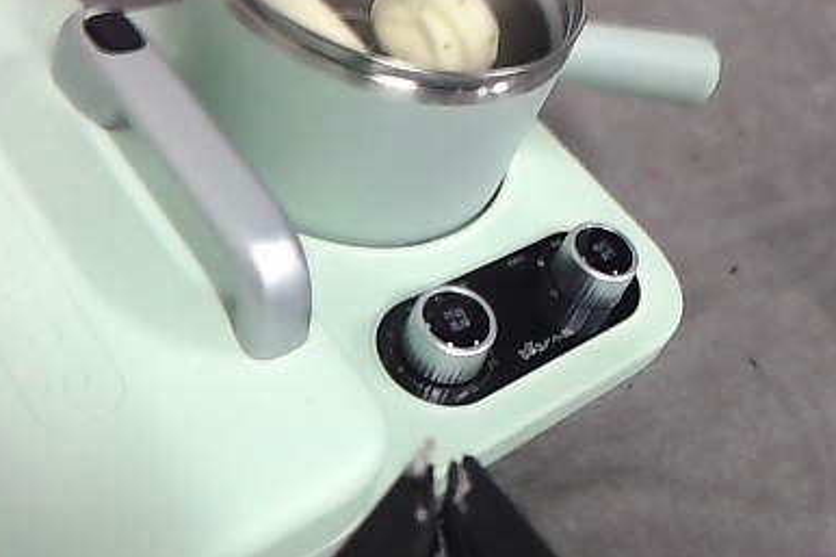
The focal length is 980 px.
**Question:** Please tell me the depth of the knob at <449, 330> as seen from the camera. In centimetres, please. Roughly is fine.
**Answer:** The camera is 36cm from the knob at <449, 330>.

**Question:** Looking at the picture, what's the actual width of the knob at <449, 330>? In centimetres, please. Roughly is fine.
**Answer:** About 3cm.

